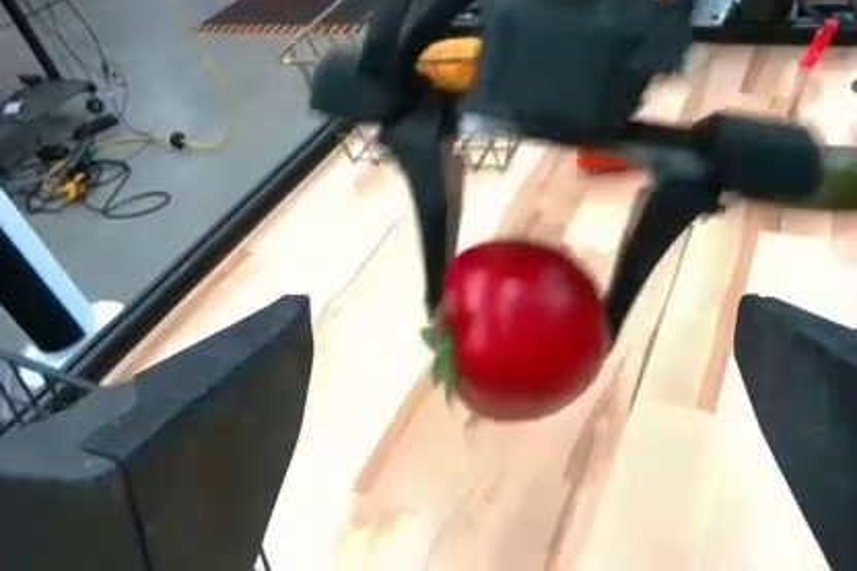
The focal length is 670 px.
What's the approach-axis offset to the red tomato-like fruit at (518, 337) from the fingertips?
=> 109 millimeters
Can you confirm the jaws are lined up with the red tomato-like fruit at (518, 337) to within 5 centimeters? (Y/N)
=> N
